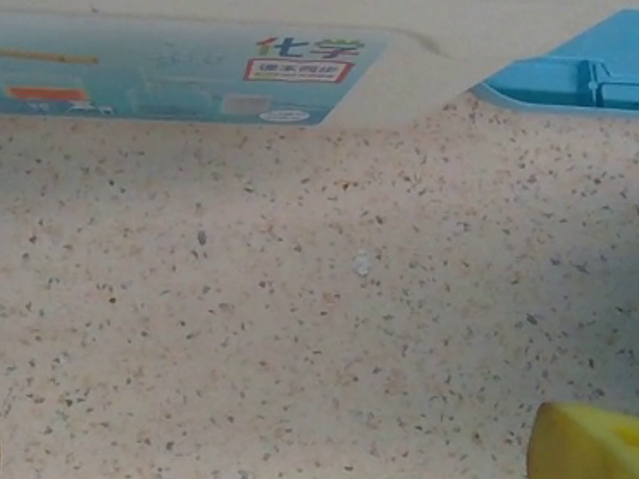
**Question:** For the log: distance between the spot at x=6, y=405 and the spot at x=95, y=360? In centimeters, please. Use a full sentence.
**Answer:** Taking depth into account, the spot at x=6, y=405 and the spot at x=95, y=360 are 3.5 cm apart.

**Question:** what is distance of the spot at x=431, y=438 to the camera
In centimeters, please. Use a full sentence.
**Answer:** The camera is separated from the spot at x=431, y=438 by 26.7 cm.

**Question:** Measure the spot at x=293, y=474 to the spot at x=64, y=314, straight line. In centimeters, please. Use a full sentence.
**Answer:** From the spot at x=293, y=474 to the spot at x=64, y=314 it is 10.4 cm.

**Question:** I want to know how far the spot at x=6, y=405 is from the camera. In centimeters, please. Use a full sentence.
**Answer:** Relative to the camera, the spot at x=6, y=405 sits at a depth of 23.7 cm.

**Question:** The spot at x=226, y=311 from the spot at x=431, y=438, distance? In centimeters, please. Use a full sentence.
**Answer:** The spot at x=431, y=438 lies at a distance from the spot at x=226, y=311 of about 9.2 cm.

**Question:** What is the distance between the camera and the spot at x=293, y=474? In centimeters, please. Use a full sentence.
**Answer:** Seen from the camera, the spot at x=293, y=474 lies at a depth of 25.5 cm.

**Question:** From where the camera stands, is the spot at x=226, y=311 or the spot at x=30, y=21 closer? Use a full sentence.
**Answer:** Of the spot at x=226, y=311 and the spot at x=30, y=21, the one in front from the camera's view is the spot at x=30, y=21.

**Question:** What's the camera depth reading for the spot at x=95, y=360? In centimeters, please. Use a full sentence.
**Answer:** Seen from the camera, the spot at x=95, y=360 lies at a depth of 24.6 cm.

